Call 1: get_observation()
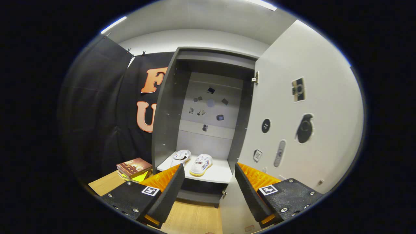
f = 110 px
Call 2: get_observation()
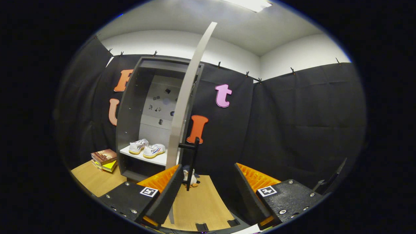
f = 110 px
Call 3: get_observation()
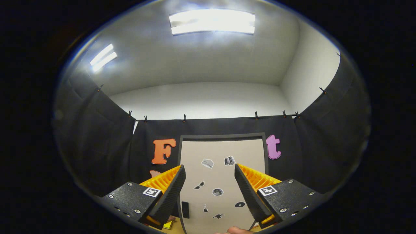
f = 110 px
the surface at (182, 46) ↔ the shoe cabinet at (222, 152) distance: 146.7 cm
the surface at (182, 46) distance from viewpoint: 100.7 cm
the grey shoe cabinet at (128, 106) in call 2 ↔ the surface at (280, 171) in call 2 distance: 110.9 cm
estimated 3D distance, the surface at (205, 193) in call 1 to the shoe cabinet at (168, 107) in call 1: 53.6 cm
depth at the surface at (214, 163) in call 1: 54.2 cm
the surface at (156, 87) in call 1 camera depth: 71.2 cm
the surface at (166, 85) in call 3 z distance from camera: 172.2 cm
